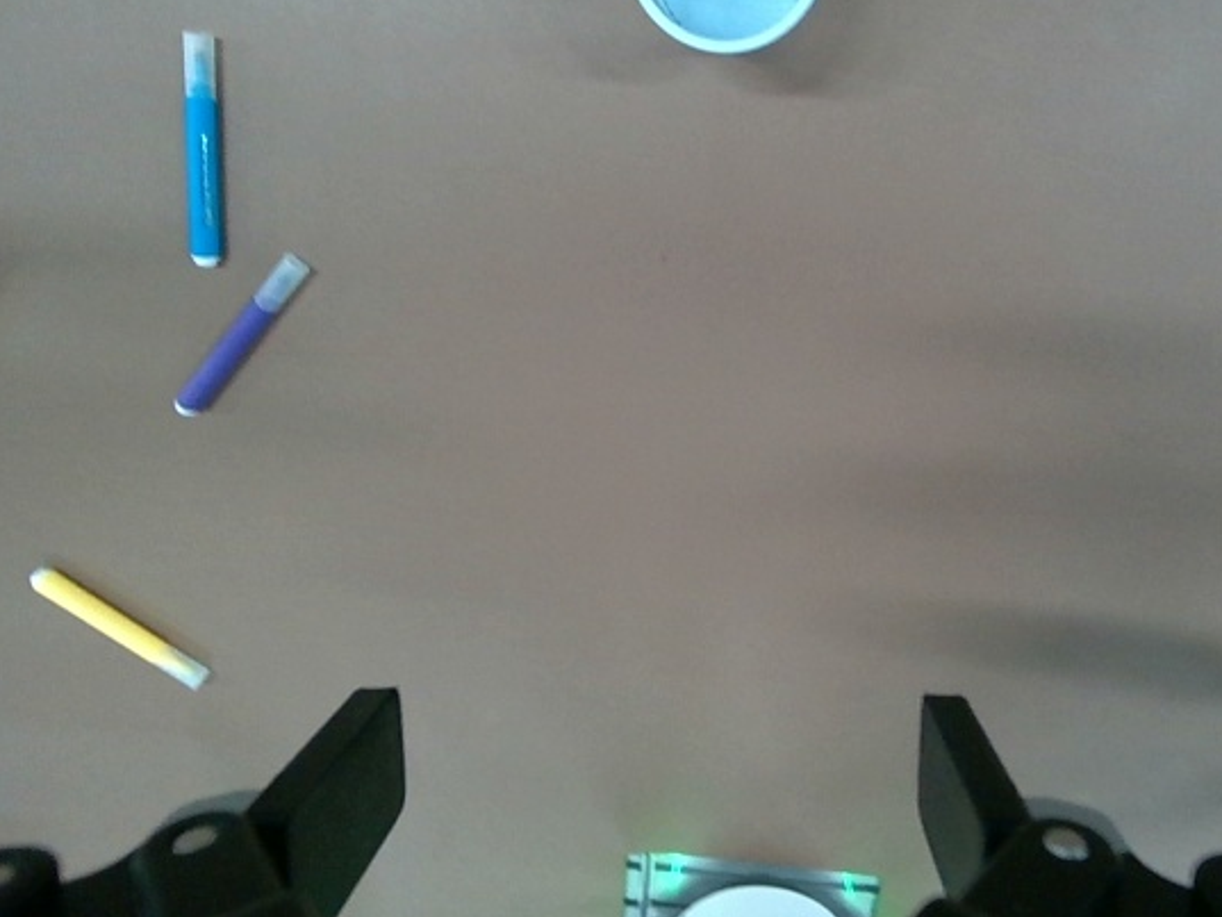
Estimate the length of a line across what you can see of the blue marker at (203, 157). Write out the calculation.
Physical span ≈ 13.4 cm
Edge pixels: (199, 32), (208, 266)
Apparent span = √((208 − 199)² + (266 − 32)²) = 234 px
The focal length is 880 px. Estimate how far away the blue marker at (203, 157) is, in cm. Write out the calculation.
Distance from the camera = focal length × physical span ÷ apparent span = 880 × 13.4 ÷ 234 = 50.4 cm
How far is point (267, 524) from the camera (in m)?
0.599
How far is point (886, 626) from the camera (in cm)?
60.5
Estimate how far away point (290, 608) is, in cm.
62.0
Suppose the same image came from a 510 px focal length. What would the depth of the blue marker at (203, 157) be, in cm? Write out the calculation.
Distance from the camera = focal length × physical span ÷ apparent span = 510 × 13.4 ÷ 234 = 29.2 cm
